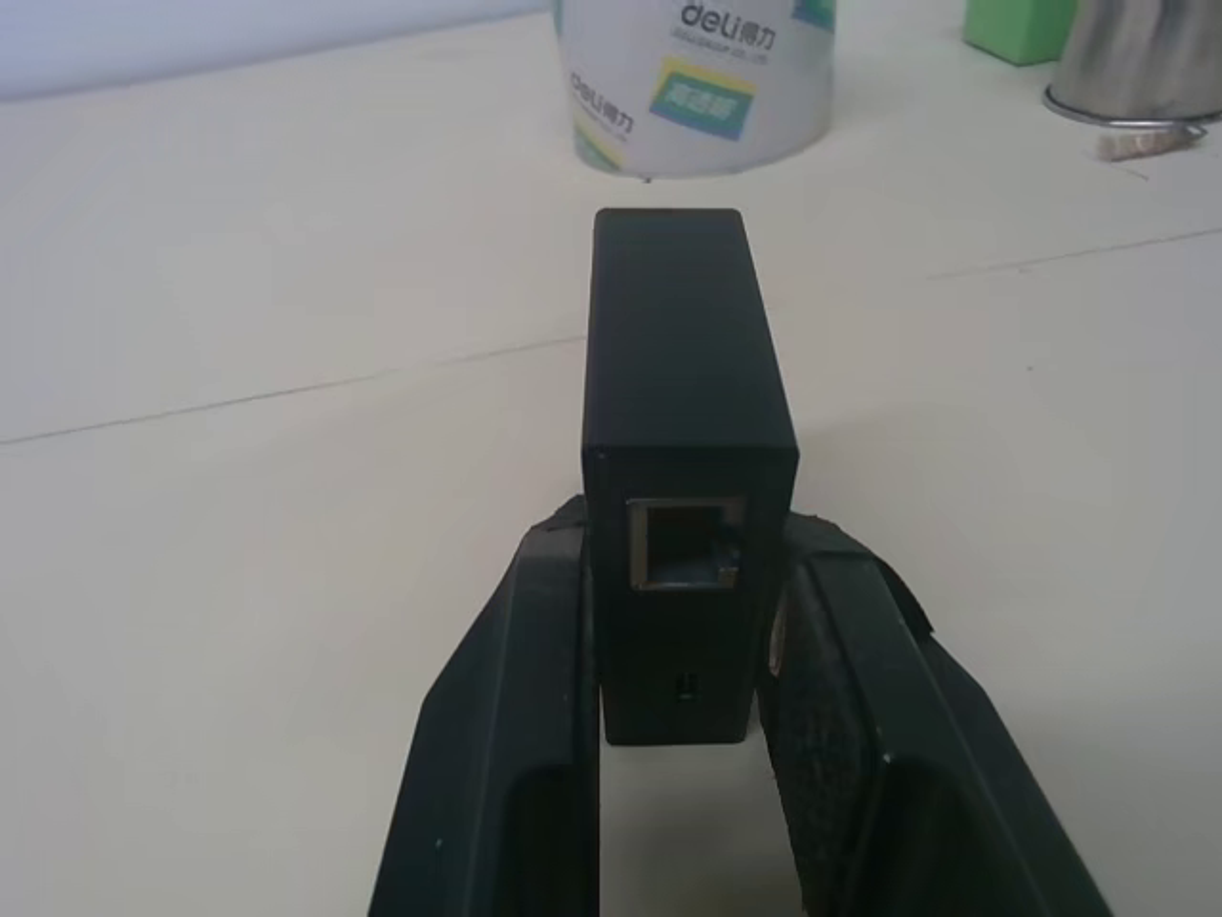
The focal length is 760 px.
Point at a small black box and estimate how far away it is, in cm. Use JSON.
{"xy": [686, 383], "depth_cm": 7.8}
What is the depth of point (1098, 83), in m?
0.24
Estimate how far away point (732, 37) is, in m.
0.21
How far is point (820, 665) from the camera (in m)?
0.07
